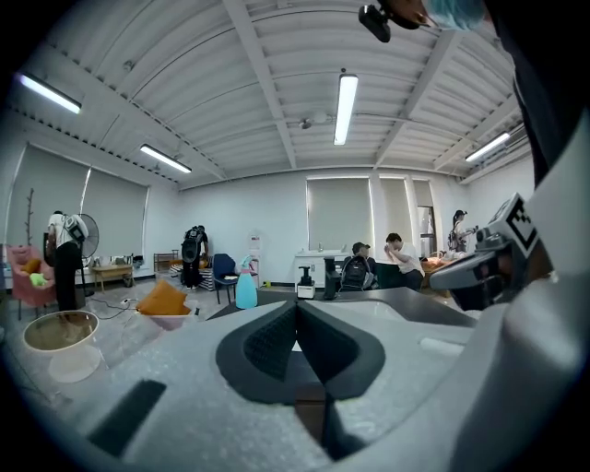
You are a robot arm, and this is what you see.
What depth does the camera see the spot at (391,181) at? A rough figure will do. Reply in plain English.
It's about 3.0 m away.
The spot at (187,180) and the spot at (184,286): which is further from the camera? Reply in plain English.
My answer is the spot at (187,180).
Camera distance of the spot at (378,202)? A rough figure will do. Reply in plain English.
The camera is 3.0 m from the spot at (378,202).
